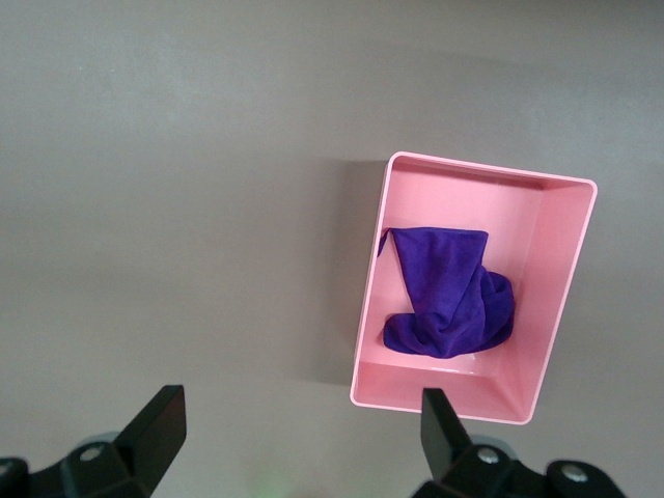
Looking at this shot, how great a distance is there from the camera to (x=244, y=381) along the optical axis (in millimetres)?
620

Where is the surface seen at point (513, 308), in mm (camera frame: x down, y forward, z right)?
(83, 569, 254)

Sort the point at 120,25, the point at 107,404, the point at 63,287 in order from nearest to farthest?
the point at 120,25, the point at 63,287, the point at 107,404

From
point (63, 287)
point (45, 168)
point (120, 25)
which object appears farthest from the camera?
point (63, 287)

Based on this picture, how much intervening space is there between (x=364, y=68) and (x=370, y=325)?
0.356 meters

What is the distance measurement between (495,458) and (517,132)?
20.59 inches

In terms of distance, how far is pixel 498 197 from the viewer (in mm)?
554

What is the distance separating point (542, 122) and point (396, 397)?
41.6cm

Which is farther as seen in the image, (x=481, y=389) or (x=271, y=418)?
(x=271, y=418)

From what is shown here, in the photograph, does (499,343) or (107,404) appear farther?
(107,404)

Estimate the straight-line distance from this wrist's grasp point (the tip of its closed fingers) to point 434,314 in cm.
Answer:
41.3

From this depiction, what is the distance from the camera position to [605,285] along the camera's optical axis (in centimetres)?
58.4

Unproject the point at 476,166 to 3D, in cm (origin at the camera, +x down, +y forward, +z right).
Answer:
(-9.4, 44.8, 15.9)

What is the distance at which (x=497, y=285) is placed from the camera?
1.867 ft

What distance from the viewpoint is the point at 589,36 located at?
508 millimetres

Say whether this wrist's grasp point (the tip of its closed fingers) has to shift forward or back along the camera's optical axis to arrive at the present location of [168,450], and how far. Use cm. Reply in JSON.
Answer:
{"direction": "back", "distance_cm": 2.9}

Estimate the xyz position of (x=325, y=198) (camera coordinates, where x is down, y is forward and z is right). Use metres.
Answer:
(-0.072, 0.555, -0.013)

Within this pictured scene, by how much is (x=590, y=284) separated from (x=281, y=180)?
0.472 metres

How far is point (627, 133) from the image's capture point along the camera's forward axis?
534 millimetres

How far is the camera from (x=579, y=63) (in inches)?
20.27

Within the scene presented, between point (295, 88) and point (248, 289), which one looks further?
point (248, 289)

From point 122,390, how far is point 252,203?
365 millimetres

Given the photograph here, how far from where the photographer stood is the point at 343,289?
23.08 inches

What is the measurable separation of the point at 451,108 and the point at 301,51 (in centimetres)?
20.9

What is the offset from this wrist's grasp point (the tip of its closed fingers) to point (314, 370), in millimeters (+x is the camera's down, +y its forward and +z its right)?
(125, 452, -20)

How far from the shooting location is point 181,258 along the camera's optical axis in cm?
57.3

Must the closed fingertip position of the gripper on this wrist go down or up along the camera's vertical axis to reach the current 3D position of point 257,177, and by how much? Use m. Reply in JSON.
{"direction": "up", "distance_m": 0.159}
